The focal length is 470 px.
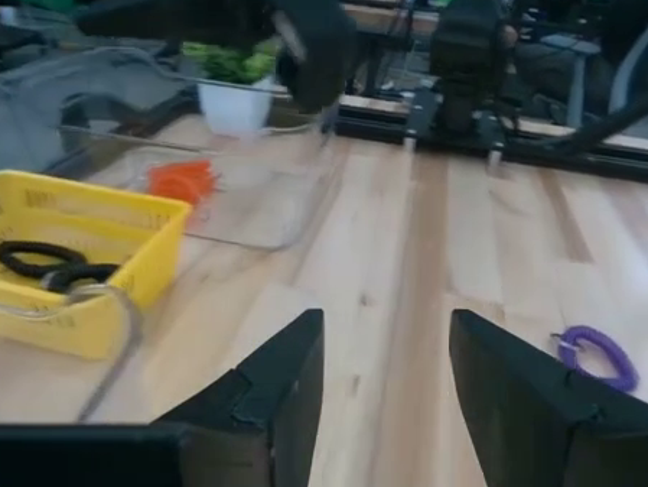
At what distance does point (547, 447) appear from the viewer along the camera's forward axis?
63 millimetres

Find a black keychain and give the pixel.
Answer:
[46, 265]

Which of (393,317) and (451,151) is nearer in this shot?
(393,317)

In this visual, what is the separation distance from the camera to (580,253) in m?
0.41

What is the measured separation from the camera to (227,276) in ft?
1.17

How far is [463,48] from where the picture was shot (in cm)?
51.9

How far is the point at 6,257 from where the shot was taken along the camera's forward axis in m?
0.34

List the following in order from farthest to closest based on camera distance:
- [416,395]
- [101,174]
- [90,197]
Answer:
[101,174] > [90,197] > [416,395]

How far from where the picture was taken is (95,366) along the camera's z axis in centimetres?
27.7

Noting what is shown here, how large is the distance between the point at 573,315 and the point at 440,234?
13.3cm

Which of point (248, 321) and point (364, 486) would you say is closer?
point (364, 486)

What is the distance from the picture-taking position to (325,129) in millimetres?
630

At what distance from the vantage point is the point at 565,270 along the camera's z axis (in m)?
0.39

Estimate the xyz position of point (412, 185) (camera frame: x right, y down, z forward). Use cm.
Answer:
(9.6, -6.3, 50.7)

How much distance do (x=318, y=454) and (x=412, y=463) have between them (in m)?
0.05

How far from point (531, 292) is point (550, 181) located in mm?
239

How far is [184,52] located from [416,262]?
370mm

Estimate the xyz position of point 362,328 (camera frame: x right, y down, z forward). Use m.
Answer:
(0.027, 0.058, 0.315)
